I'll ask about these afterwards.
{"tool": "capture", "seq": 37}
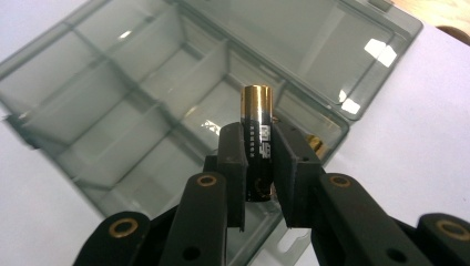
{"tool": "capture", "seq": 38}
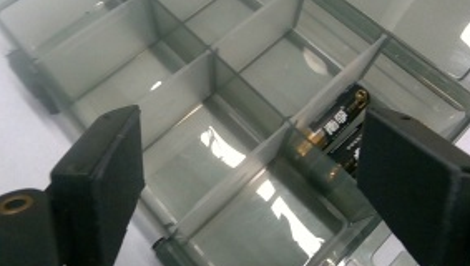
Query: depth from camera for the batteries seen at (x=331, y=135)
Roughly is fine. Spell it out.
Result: Seven inches
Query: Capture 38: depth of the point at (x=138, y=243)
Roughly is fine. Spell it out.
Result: Seven inches
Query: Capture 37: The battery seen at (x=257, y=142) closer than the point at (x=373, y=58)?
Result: Yep
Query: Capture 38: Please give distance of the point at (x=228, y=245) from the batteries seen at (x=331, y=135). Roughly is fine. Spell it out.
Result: Three inches
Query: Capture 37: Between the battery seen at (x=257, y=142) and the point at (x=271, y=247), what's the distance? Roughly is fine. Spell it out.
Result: Three inches
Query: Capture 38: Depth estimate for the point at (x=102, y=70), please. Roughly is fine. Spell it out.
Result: Eight inches
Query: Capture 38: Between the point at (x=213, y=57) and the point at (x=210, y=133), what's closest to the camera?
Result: The point at (x=213, y=57)
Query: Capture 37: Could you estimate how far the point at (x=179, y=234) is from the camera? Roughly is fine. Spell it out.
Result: Two inches
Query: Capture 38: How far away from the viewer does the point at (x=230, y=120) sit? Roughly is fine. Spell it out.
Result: Eight inches
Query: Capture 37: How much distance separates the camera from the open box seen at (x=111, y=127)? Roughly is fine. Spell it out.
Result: Seven inches
